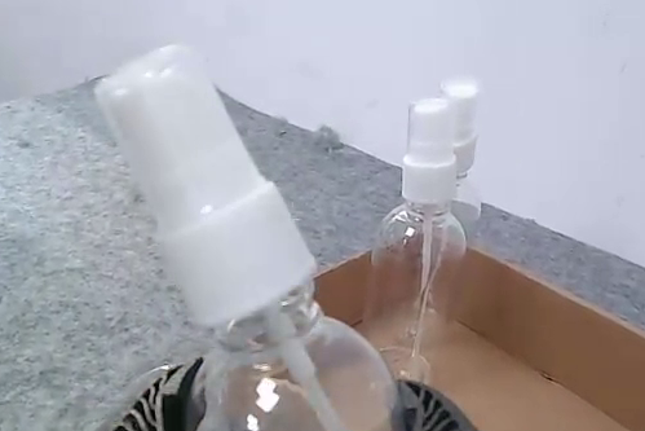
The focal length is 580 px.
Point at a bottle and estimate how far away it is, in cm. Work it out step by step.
Pixel: (419, 250)
Opposite edges: (380, 230), (466, 246)
Size in pixels = √((466 - 380)² + (246 - 230)²) = 87 px
Physical size ≈ 4.5 cm
Distance = focal length × physical size / size in pixels = 580 × 4.5 / 87 = 30.0 cm
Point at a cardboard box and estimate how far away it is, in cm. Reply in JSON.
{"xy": [565, 387], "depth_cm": 31.5}
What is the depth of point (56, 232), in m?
0.41
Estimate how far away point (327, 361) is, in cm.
10.3
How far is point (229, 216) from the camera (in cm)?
8.6
